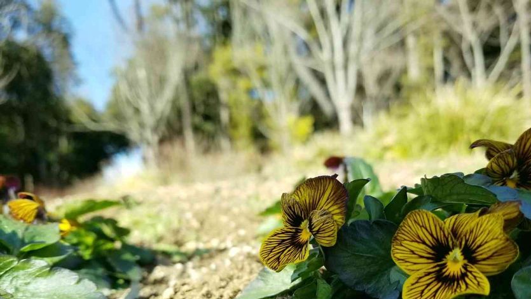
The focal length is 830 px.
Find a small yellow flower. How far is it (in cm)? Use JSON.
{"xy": [448, 257], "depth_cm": 28.0}
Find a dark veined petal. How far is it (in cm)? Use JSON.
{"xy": [439, 289], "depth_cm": 27.7}
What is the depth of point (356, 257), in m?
0.304
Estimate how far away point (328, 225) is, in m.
0.296
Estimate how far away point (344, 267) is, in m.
0.304
